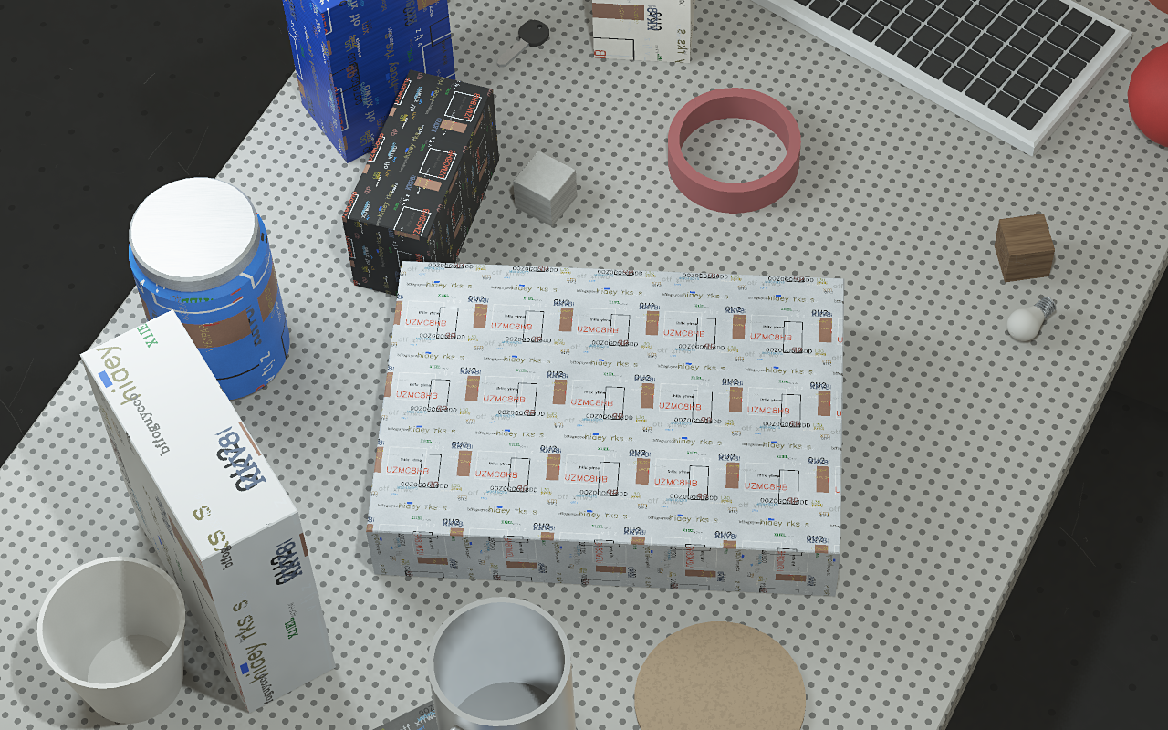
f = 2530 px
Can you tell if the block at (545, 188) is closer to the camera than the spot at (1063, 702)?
yes
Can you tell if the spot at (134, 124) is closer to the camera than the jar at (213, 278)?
no
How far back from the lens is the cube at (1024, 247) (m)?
1.68 meters
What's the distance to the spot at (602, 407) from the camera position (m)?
1.59 meters
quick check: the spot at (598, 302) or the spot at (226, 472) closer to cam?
the spot at (226, 472)
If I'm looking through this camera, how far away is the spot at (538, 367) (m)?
1.61 meters
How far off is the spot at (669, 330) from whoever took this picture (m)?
1.62 meters
